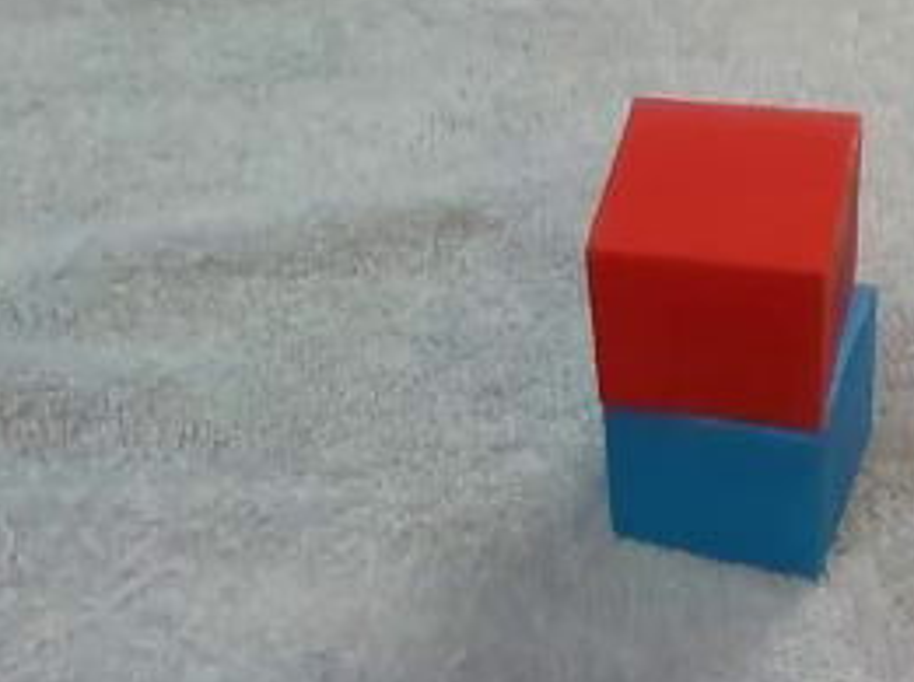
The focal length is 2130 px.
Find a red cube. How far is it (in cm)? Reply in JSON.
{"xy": [723, 250], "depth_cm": 34.6}
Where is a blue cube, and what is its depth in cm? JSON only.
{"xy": [754, 494], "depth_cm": 38.3}
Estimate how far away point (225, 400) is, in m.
0.446
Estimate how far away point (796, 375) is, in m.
0.359
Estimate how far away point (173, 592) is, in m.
0.414
